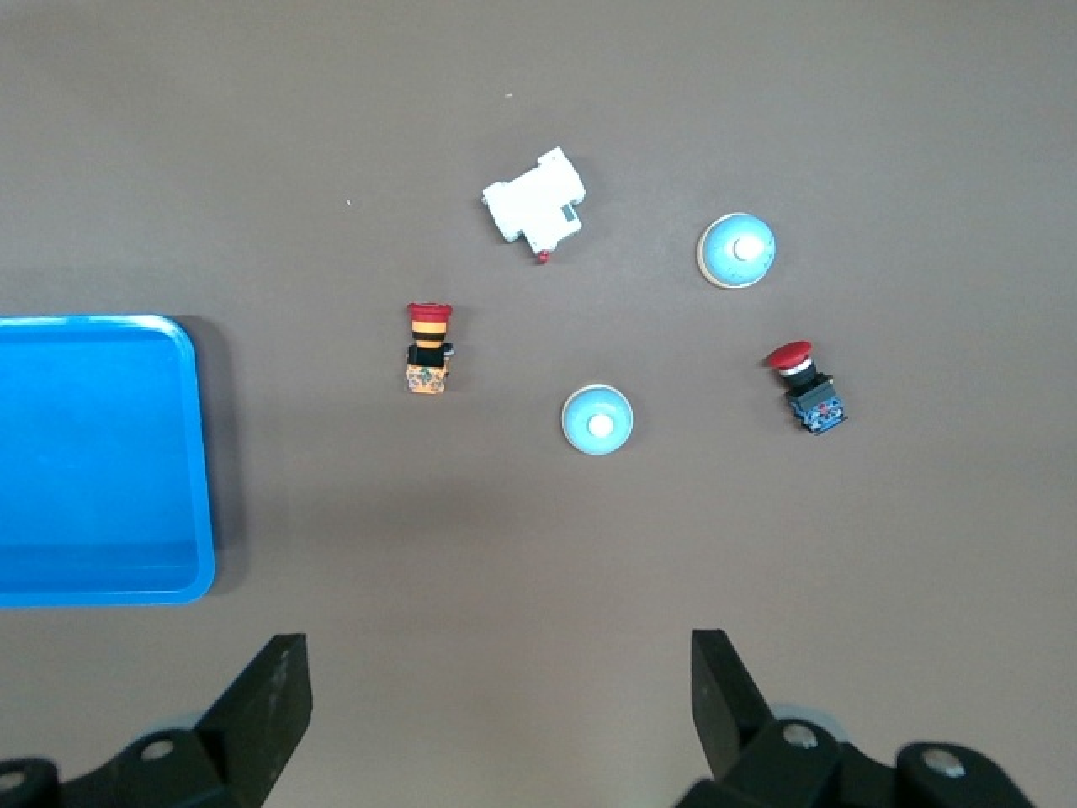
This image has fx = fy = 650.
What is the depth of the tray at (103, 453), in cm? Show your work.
True size ~ 25.9 cm
Opposite edges: (107, 317), (107, 603)
Size in pixels = 603 - 317 = 286 px
Distance = focal length * true size / size in pixels = 650 * 25.9 / 286 = 58.9 cm
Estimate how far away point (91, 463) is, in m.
0.600
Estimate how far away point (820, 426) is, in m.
0.568
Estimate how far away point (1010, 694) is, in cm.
63.2
